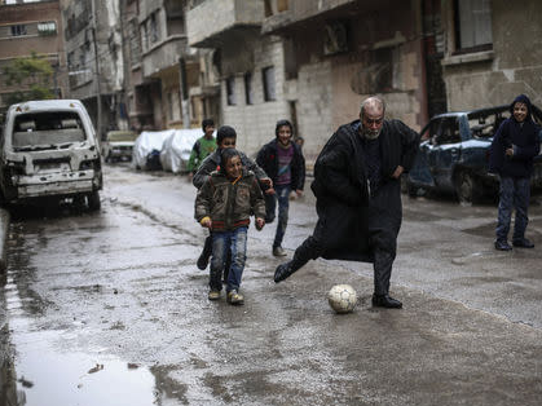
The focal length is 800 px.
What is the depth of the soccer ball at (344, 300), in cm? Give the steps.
Opposite edges: (327, 298), (358, 298)
Actual size ≈ 24.5 cm
Apparent size = 358 − 327 = 31 px
Distance from the camera = focal length × actual size / apparent size = 800 × 24.5 / 31 = 632.3 cm
